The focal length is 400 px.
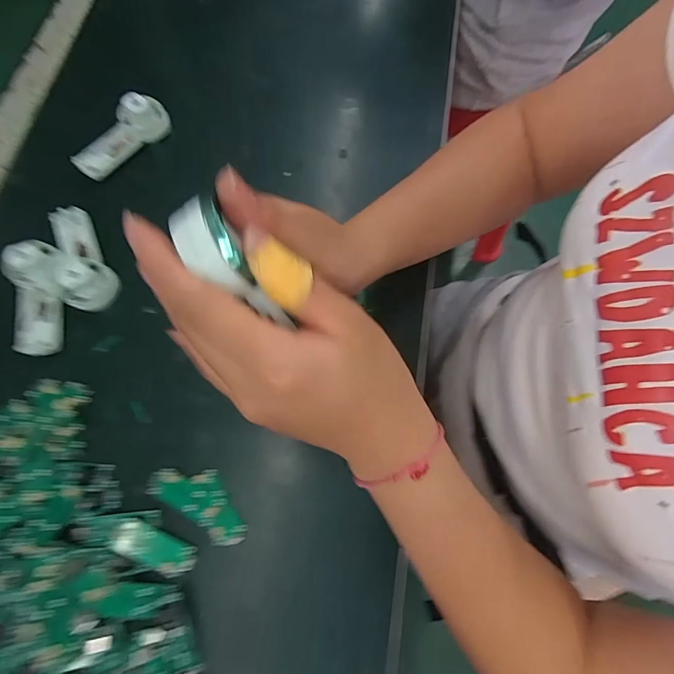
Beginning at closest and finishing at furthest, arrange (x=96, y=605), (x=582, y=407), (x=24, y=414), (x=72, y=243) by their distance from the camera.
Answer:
1. (x=582, y=407)
2. (x=96, y=605)
3. (x=24, y=414)
4. (x=72, y=243)

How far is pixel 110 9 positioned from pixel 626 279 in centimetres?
54.3

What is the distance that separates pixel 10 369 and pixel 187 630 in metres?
0.232

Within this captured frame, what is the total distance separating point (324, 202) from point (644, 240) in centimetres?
25.4

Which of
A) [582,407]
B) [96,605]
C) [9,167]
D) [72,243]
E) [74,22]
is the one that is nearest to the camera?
[582,407]

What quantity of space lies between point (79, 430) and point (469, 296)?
419 millimetres

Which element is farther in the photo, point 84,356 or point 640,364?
point 84,356

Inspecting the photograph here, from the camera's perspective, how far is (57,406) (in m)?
0.291

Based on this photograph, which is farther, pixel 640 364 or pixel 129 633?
pixel 129 633

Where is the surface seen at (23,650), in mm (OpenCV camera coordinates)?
(-180, 180, 232)

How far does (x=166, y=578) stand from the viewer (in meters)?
0.263

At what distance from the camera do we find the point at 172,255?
14.5 cm

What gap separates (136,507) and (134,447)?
4.2cm

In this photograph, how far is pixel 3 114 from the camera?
393mm

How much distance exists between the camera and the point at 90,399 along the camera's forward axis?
30.4 cm

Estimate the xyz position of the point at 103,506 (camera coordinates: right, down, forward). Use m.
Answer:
(-0.161, 0.117, 0.278)

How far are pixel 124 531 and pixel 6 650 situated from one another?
0.262 ft

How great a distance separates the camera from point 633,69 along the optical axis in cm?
25.1

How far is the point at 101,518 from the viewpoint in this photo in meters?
0.275

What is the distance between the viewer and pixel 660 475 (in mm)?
159

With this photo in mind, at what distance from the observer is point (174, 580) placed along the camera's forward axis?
26.4cm

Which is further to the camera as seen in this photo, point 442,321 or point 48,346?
point 442,321

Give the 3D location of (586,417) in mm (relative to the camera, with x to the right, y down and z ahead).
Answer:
(119, 38, 193)
